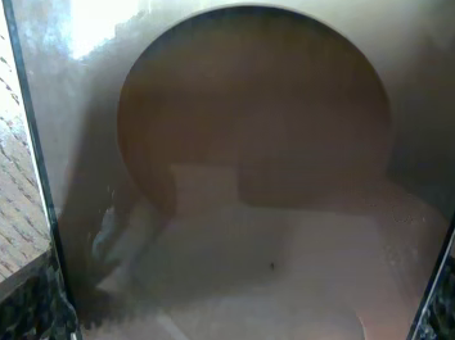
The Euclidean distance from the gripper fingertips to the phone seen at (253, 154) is 1.3 inches.
